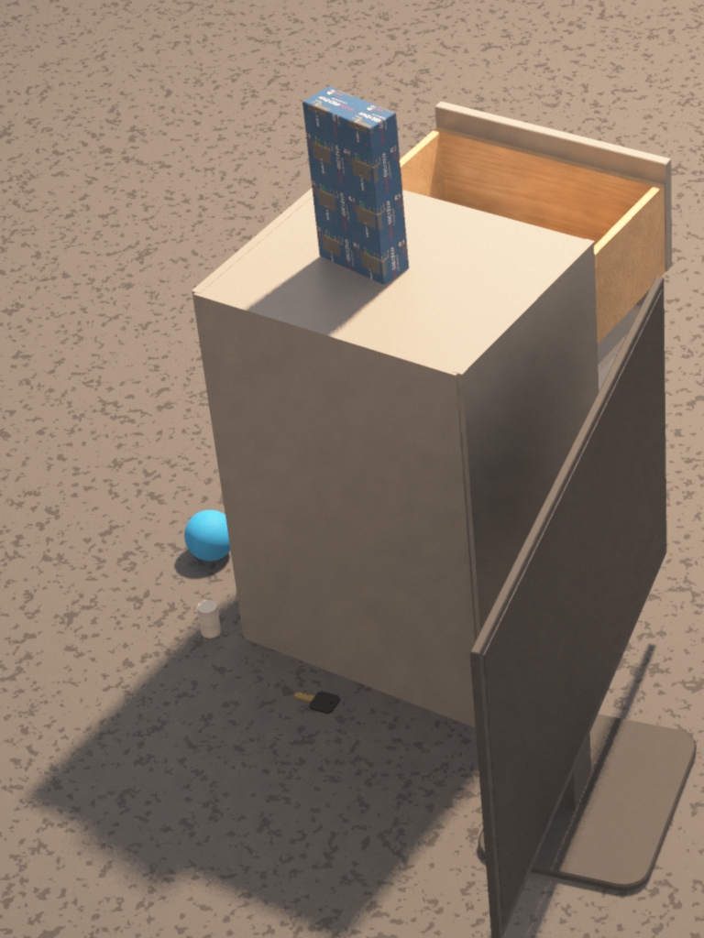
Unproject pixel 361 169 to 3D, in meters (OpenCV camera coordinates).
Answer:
(0.009, -0.279, 2.343)

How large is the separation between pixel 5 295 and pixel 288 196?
41.5 centimetres

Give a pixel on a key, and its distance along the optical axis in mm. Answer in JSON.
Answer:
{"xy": [320, 701], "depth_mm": 2606}

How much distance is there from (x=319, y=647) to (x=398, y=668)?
100 millimetres

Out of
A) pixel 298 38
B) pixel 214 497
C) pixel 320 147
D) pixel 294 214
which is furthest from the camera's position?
pixel 298 38

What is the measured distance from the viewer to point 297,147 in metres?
3.507

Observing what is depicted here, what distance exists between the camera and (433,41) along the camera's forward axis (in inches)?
146.26

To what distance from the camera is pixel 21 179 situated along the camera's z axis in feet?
11.490

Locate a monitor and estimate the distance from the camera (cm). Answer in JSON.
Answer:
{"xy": [577, 654], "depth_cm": 230.7}

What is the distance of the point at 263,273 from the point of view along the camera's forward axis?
2444mm

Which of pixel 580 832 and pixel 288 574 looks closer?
pixel 580 832

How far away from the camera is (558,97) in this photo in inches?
139.92

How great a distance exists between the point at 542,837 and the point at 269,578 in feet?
1.537

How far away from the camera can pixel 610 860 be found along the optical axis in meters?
2.387

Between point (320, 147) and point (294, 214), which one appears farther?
point (294, 214)

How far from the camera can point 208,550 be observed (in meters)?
2.774

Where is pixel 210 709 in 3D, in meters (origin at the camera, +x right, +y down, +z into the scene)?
(-0.147, 0.250, 2.615)

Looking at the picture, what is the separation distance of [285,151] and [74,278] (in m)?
0.393

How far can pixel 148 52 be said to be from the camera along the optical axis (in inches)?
148.17
